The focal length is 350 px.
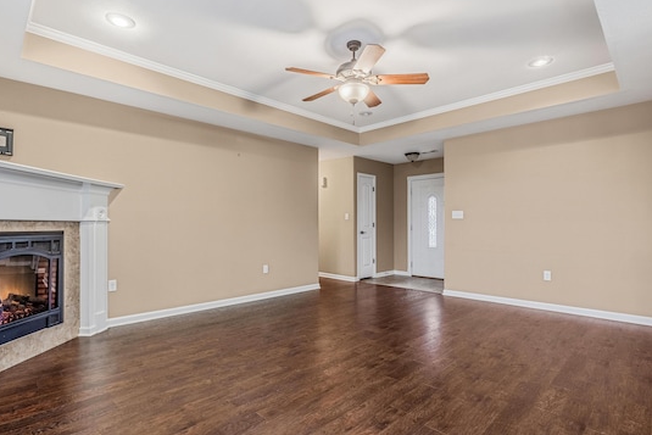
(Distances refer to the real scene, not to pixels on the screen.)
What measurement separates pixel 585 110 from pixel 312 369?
14.0 ft

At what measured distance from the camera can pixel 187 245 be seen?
4.29 meters

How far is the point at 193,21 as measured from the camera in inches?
110

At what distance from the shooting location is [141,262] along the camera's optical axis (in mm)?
3907

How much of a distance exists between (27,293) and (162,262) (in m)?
1.37

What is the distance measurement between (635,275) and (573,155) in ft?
5.05

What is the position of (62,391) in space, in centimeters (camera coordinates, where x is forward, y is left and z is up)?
(220, 173, -114)

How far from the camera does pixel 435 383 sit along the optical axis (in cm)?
242

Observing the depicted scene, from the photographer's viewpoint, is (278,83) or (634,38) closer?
(634,38)

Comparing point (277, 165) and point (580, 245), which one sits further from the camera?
point (277, 165)

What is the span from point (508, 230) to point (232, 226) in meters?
3.82

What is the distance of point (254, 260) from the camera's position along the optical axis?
5020 mm

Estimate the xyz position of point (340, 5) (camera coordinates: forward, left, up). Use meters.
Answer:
(2.62, -0.10, 1.56)

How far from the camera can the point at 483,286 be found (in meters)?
5.12

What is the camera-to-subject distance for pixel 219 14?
2.70m

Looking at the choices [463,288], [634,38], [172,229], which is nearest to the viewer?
[634,38]

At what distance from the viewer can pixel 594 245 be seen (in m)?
4.27

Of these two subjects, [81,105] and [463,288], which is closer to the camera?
[81,105]

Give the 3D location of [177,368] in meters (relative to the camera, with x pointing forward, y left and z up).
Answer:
(2.62, 1.15, -1.16)

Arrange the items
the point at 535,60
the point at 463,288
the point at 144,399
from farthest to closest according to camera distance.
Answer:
the point at 463,288
the point at 535,60
the point at 144,399

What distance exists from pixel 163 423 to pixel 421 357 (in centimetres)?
196

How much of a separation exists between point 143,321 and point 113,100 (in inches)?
95.8

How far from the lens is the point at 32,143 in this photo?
322 centimetres
